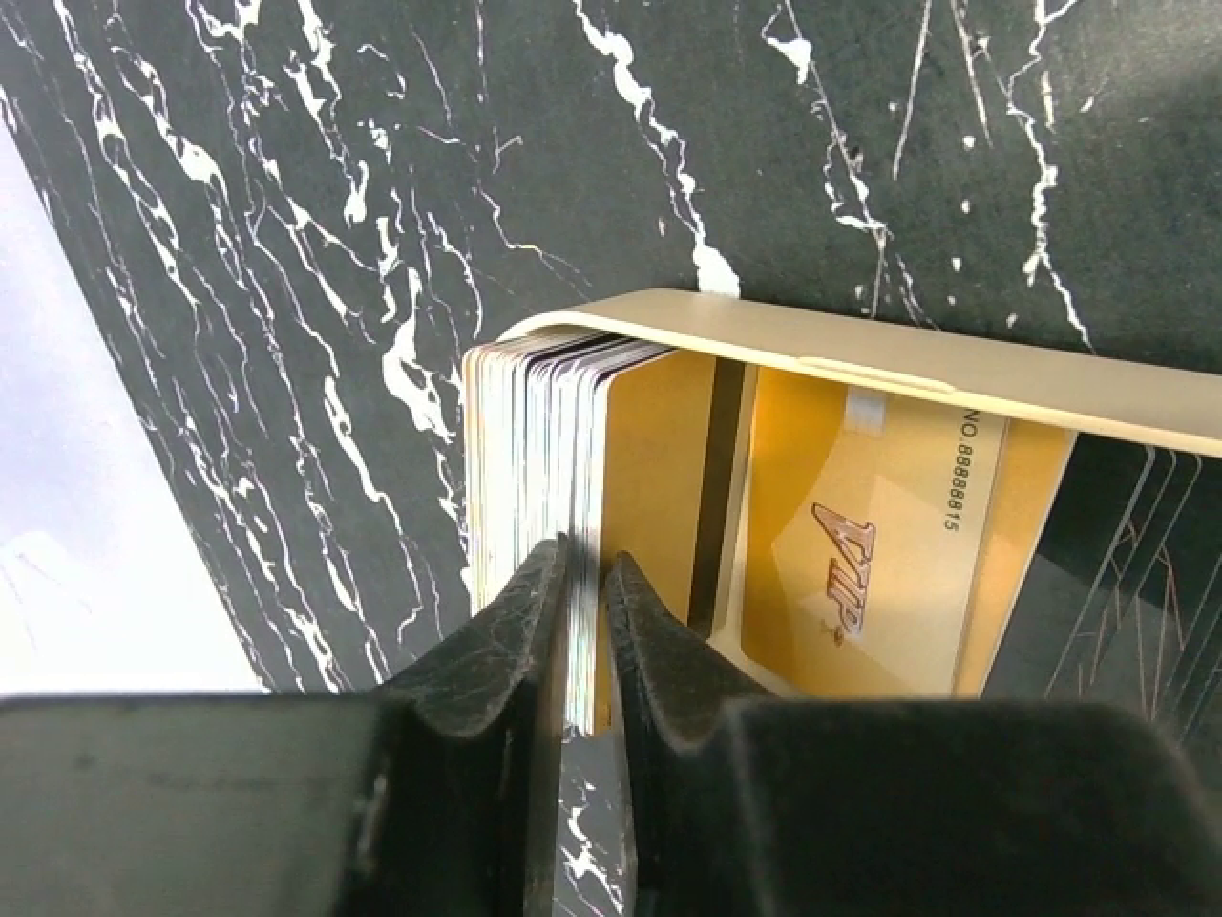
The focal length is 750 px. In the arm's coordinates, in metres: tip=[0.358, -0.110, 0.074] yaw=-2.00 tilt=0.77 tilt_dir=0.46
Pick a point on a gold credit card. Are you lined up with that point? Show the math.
Gold credit card: at (871, 482)
Going straight down, the gripper lands at: (728, 466)
Error right in the image ≈ 0.039 m
Error up in the image ≈ 0.011 m, after correcting for the viewing angle (in raw pixels, the point is below the landing spot)
Image right, in the arm's axes = (cos(yaw), sin(yaw)) = (cos(-2.00), sin(-2.00)) = (-0.416, -0.909)
Image up, in the arm's axes = (-sin(yaw), cos(yaw)) = (0.909, -0.416)
Move = error right × image right + error up × image up = 0.039 × (-0.416, -0.909) + 0.011 × (0.909, -0.416) = (-0.006, -0.040) m
New position = tip + move = (0.358, -0.110) + (-0.006, -0.040) = (0.352, -0.150) m
Length of the move = √((-0.006)² + (-0.040)²) = 0.040 m
Lined up (within 0.02 m)? 0.040 ≥ 0.02, so no
